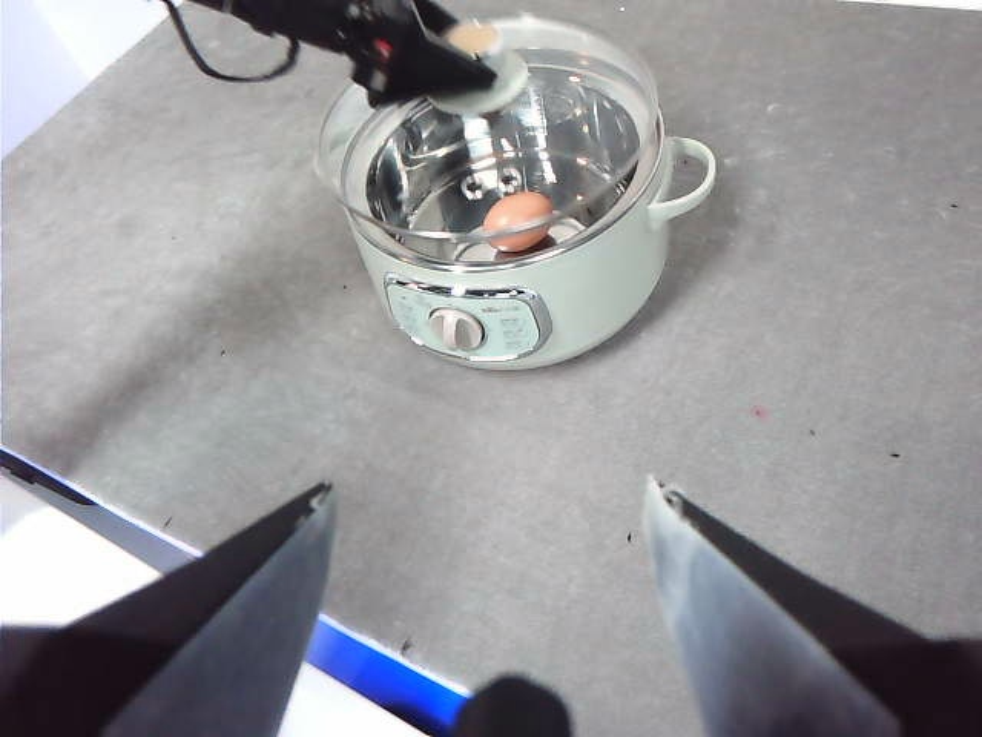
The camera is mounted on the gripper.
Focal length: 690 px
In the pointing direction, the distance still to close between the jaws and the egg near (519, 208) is 17.0 inches.
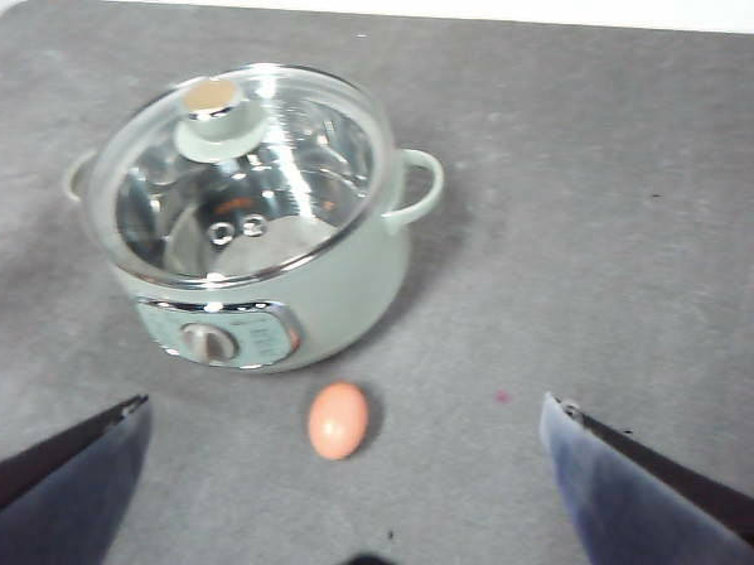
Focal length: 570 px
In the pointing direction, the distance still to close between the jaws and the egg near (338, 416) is 9.2 inches.
